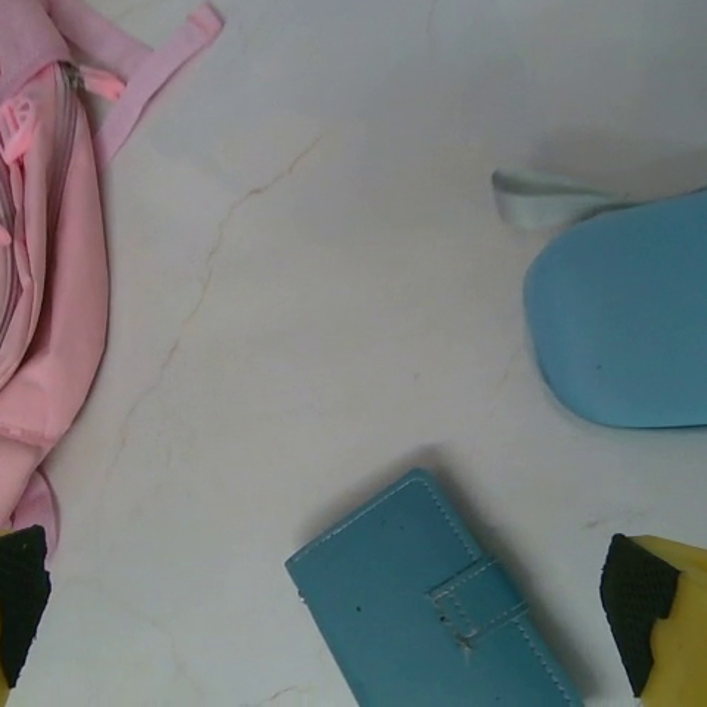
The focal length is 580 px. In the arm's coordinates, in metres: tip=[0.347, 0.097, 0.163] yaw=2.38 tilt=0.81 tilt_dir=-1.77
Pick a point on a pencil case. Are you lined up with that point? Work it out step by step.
Pencil case: at (659, 315)
Where the gripper would land if it went straight down: (512, 507)
Offset right in the picture ≈ 0.054 m
Offset up in the picture ≈ 0.060 m
Picture right, in the arm's axes = (cos(yaw), sin(yaw)) = (cos(2.38), sin(2.38)) = (-0.724, 0.690)
Picture up, in the arm's axes = (-sin(yaw), cos(yaw)) = (-0.690, -0.724)
Move = offset right × picture right + offset up × picture up = 0.054 × (-0.724, 0.690) + 0.060 × (-0.690, -0.724) = (-0.080, -0.006) m
New position = tip + move = (0.347, 0.097) + (-0.080, -0.006) = (0.267, 0.091) m
Length of the move = √((-0.080)² + (-0.006)²) = 0.080 m
Lined up (within 0.02 m)? 0.080 ≥ 0.02, so no
